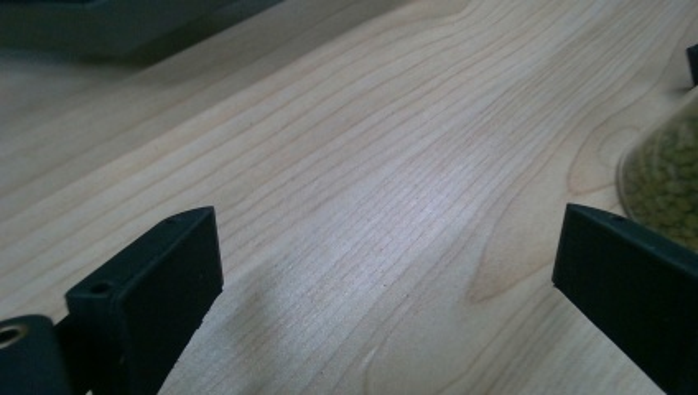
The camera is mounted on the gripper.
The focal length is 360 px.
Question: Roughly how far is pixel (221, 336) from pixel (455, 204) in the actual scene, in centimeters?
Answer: 8cm

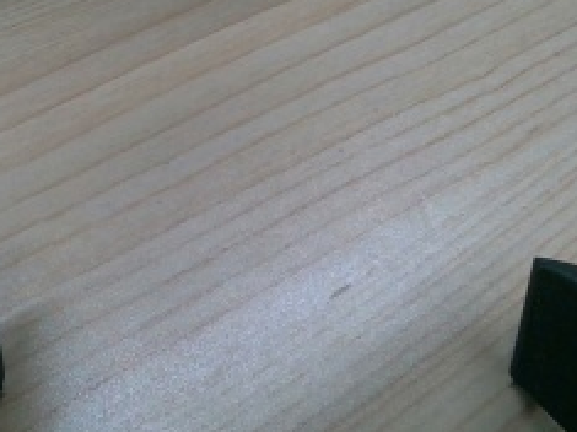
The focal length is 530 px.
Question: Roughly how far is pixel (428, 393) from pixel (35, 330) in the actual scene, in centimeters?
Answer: 9cm

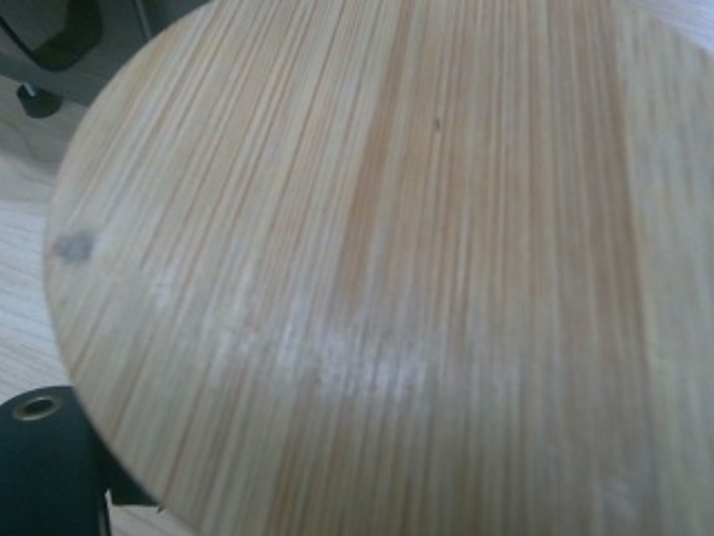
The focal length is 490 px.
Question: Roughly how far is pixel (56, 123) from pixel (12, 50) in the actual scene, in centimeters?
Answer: 8cm

